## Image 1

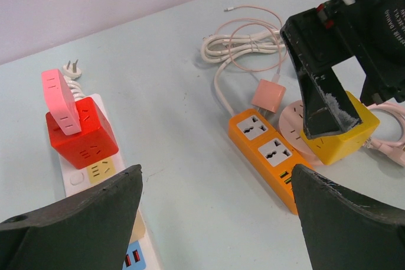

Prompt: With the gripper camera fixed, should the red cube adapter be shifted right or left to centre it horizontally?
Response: right

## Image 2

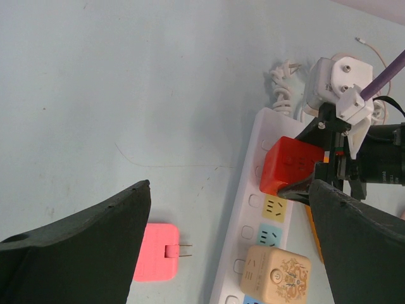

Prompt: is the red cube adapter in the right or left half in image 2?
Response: right

